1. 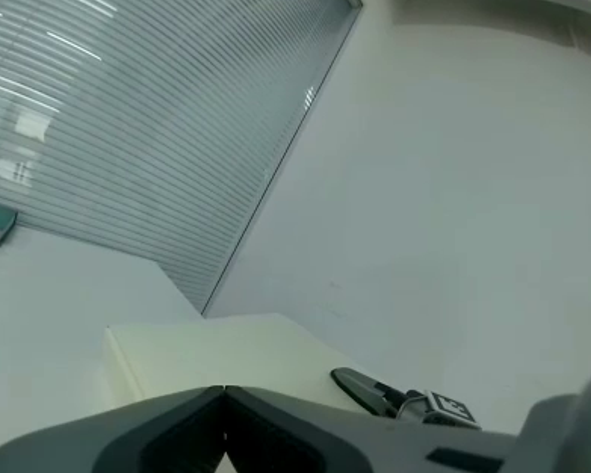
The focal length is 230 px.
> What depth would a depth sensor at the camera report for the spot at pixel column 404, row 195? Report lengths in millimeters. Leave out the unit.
900
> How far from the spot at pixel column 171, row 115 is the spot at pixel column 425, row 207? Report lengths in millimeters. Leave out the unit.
911
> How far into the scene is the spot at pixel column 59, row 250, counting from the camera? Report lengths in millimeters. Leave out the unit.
335
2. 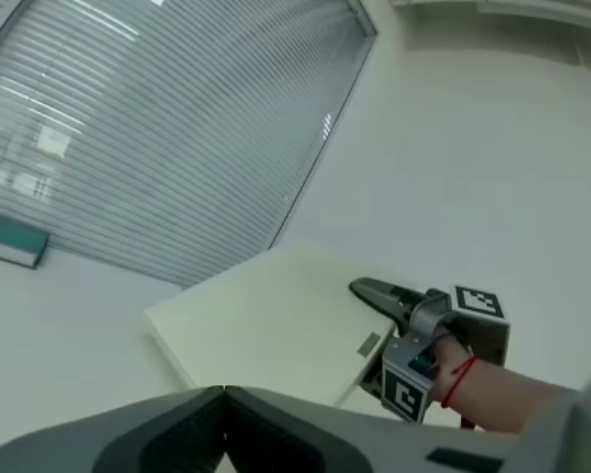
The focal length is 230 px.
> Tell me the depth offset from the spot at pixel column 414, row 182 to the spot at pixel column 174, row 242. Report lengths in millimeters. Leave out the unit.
-307
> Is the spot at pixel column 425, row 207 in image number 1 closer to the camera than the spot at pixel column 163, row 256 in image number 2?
no
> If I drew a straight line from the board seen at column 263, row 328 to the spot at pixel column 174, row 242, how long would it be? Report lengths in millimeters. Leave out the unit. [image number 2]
526
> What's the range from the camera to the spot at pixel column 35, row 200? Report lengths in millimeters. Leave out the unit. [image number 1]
329
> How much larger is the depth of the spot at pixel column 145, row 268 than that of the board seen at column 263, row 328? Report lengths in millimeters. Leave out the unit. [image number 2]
336
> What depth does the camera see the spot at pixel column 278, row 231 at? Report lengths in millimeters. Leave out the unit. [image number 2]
968
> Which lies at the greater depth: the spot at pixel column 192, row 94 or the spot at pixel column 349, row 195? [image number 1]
spot at pixel column 349, row 195
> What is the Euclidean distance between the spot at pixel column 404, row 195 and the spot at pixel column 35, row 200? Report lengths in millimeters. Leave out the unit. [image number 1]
1174
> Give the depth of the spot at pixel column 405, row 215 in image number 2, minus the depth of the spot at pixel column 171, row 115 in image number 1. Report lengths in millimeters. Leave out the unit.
375
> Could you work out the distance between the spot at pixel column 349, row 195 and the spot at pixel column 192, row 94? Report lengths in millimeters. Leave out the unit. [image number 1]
661
